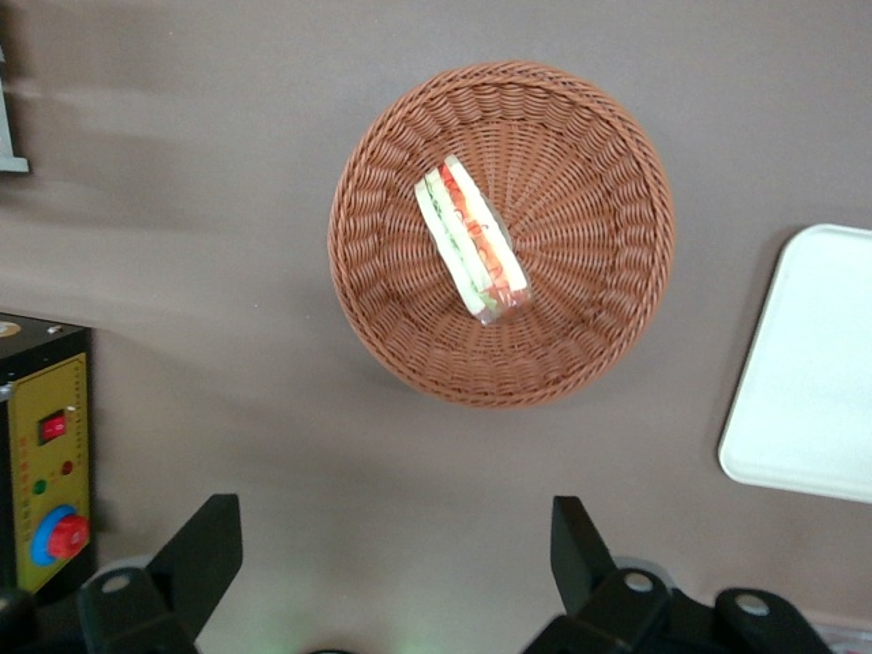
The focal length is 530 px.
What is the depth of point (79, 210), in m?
0.515
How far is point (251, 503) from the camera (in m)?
0.591
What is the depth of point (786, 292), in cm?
50.1
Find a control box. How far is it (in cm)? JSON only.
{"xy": [48, 463], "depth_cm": 50.8}
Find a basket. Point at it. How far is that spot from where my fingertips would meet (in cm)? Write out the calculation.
Where the fingertips would meet: pixel (400, 503), depth ≈ 16.3 cm
Basket: pixel (586, 164), depth ≈ 46.8 cm
Forward = object depth - fingertip depth = 46.8 - 16.3 = 30.5 cm
Right of the fingertips ≈ 14.3 cm
Down from the fingertips ≈ -20.4 cm
Straight-line distance = sqrt(forward^2 + right^2 + down^2) = sqrt(30.5^2 + 14.3^2 + (-20.4)^2) = 39.4 cm
